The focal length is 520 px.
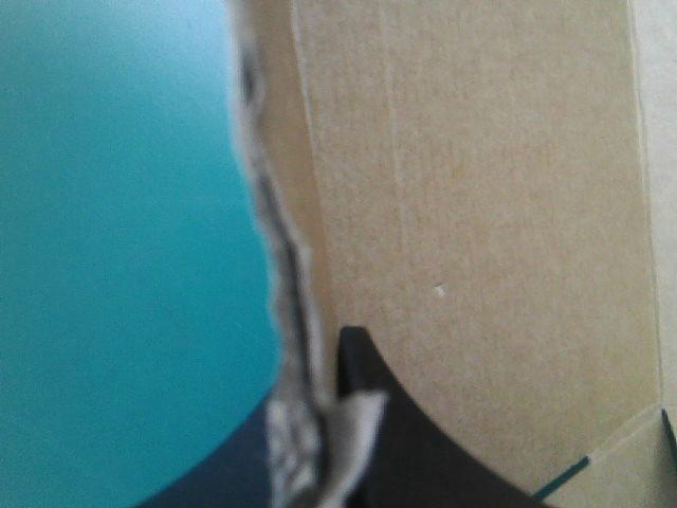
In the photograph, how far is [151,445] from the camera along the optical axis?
1.193 feet

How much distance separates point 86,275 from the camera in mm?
376

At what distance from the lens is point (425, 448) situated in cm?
7.1

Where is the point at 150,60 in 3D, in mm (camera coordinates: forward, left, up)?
(346, 121, 110)

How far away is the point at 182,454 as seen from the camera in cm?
35.5

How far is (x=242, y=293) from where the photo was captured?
0.335m

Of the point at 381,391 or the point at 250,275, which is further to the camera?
the point at 250,275

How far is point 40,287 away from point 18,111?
13.1cm

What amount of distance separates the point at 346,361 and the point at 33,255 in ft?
1.215

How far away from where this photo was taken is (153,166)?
13.73 inches

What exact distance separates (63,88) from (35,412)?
24.1 cm

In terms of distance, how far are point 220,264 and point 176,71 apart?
0.128 meters

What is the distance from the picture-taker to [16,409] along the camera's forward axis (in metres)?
0.403

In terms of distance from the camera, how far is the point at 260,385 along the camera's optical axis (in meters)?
0.332

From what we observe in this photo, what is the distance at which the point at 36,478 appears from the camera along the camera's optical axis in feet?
1.311

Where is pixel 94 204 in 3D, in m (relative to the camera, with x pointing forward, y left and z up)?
(0.368, 0.167, 0.016)

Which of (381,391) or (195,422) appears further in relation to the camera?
(195,422)

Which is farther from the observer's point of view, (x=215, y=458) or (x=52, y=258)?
(x=52, y=258)

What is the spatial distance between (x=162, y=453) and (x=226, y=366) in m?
0.083

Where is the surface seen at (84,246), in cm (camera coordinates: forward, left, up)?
(37.5, 17.8, -1.3)

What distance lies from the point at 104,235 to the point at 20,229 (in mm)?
79
